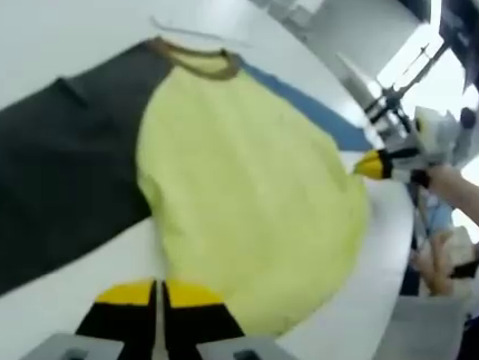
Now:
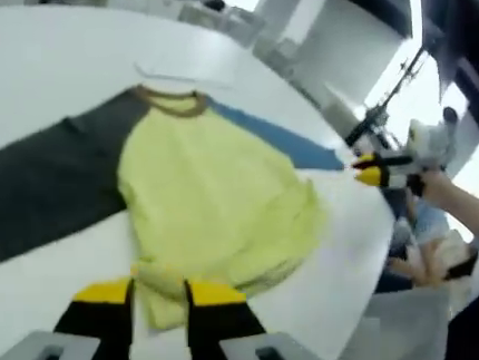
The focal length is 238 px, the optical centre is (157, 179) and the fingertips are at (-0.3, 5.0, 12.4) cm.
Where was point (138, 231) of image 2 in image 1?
[170, 251]
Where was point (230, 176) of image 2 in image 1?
[276, 160]
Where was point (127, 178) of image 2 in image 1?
[149, 167]
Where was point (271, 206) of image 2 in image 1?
[320, 199]
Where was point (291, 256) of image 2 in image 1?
[342, 266]
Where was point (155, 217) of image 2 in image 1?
[187, 225]
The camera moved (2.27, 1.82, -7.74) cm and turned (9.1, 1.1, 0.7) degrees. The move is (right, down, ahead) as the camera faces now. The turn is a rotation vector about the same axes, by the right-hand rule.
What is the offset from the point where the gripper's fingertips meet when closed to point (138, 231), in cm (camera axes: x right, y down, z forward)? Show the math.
Match in image 1: (170, 251)
Lens distortion: small
With the camera's turn undone = (170, 251) rotated by (-9.1, -1.1, -0.7) degrees = (167, 294)
Parallax in y = 294 - 231 = 63 px
Pixels from centre = 294 - 179 = 115 px
Depth = (focal length * move down - pixels from centre * move ahead) / parallax = (238 * 1.82 - 115 * (-7.74)) / 63 = (433.16 - (-890.1)) / 63 = 1323.26 / 63 = 21.0 cm
Right of the camera = (x - centre x) * depth / focal length = (138 - 157) * 21.0 / 238 = -1.7 cm
Down from the camera = (y - centre y) * depth / focal length = (231 - 179) * 21.0 / 238 = 4.6 cm
Offset = (right, down, depth) - fingertips = (-1.7, 4.6, 21.0) - (-0.3, 5.0, 12.4) = (-1.4, -0.4, 8.6) cm
Between the fingers? no
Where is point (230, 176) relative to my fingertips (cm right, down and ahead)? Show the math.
Match in image 1: (276, 160)
Lens distortion: too large to triangulate
Depth ≈ 30.2 cm
Right of the camera ≈ 9.5 cm
Down from the camera ≈ -0.4 cm
Offset = (right, down, depth) - fingertips = (9.5, -0.4, 30.2) - (-0.3, 5.0, 12.4) = (9.8, -5.4, 17.8) cm
Between the fingers? no
